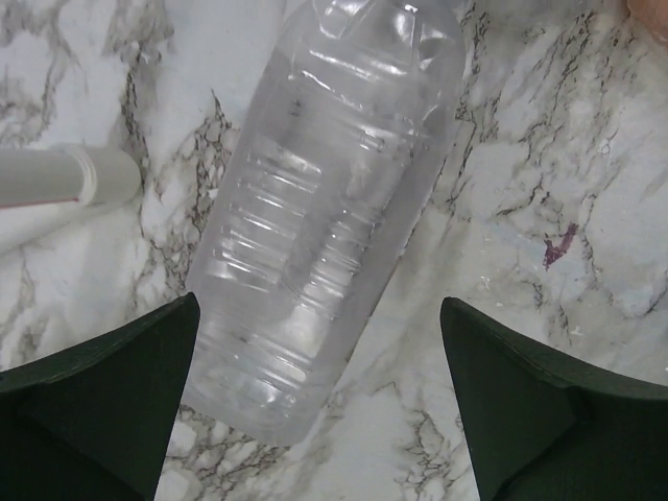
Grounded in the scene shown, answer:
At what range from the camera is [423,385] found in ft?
0.824

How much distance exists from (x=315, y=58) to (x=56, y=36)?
0.192 meters

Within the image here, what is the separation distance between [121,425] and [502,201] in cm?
20.3

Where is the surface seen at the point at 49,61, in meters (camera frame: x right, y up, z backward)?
(-0.174, 0.118, -0.245)

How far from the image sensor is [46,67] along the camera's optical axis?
9.67 inches

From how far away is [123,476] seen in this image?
3.84 inches

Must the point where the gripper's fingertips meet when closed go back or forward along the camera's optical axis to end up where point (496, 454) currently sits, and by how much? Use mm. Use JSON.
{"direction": "back", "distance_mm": 49}

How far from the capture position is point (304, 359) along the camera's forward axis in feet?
0.570

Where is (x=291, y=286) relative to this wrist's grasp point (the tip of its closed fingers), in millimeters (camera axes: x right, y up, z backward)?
(-12, 6, -18)

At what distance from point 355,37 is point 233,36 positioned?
111 millimetres

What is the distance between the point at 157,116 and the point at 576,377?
0.248 metres

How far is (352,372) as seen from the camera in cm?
25.6

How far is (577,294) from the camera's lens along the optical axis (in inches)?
8.95

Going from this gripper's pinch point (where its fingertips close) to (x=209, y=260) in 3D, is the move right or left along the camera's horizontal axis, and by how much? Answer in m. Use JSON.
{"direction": "left", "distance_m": 0.048}

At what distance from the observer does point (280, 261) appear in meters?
0.166

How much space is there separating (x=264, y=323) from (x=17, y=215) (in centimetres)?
17.7

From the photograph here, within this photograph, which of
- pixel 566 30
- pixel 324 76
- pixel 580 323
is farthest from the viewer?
pixel 580 323

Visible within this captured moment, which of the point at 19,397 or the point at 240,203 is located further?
the point at 240,203

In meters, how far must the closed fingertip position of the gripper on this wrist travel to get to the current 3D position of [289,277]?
0.024

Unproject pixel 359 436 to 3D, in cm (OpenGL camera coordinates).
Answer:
(1.4, -11.8, -26.5)

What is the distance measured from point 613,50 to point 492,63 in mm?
58

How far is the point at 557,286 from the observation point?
228 millimetres

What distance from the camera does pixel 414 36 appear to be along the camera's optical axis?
0.145 metres

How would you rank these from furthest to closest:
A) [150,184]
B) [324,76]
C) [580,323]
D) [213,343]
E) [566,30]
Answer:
[150,184]
[580,323]
[566,30]
[213,343]
[324,76]

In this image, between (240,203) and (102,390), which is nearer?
(102,390)

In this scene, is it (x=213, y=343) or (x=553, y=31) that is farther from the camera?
(x=553, y=31)

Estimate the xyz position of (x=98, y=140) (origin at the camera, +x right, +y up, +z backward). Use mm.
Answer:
(-147, 71, -250)
